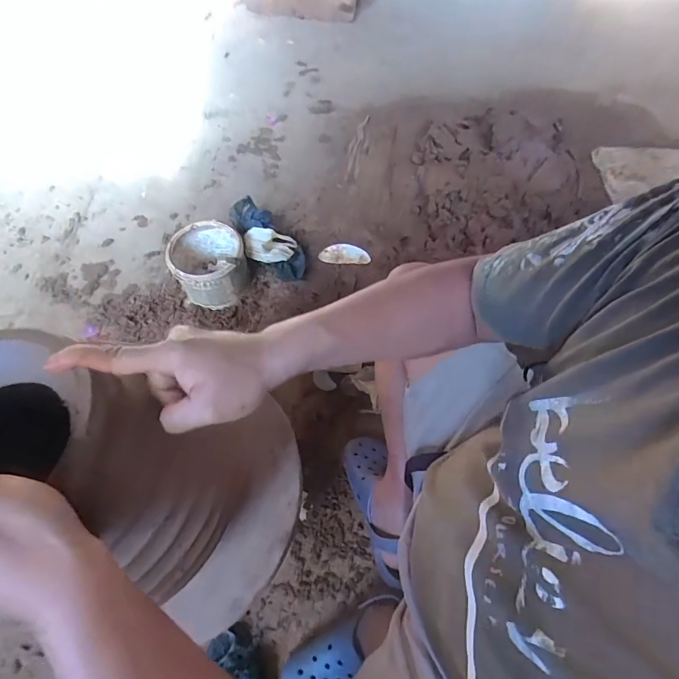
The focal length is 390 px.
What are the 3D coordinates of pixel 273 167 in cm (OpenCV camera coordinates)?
(-21.4, -55.6, 127.3)

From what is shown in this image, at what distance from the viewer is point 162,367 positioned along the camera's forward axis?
308 millimetres

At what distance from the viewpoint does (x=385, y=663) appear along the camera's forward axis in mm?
427

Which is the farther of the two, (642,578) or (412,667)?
(412,667)

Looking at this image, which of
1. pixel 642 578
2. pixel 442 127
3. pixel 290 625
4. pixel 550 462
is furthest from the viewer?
pixel 442 127

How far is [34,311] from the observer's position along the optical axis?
100.3cm

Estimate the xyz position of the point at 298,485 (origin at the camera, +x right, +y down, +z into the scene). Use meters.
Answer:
(-0.060, 0.213, 0.565)

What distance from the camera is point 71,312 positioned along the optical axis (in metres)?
1.000

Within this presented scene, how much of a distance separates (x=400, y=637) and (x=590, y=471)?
0.369 m

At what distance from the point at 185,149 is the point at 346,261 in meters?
0.796

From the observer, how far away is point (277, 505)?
54.3cm

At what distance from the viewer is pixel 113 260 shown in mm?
1098

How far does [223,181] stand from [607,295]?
1.151 m

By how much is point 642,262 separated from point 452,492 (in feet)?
0.846

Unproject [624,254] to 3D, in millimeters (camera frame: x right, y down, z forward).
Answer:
(178, -53, 247)

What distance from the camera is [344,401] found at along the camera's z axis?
89.0 cm

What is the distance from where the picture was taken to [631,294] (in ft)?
0.757

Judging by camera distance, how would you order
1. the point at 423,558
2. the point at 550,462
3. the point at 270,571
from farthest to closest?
the point at 270,571 > the point at 423,558 > the point at 550,462

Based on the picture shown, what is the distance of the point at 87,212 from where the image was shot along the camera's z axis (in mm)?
1148

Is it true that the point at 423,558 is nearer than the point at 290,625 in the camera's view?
Yes

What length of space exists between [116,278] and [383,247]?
736 millimetres

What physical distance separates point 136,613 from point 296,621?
1.925 feet

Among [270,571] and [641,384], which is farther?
[270,571]
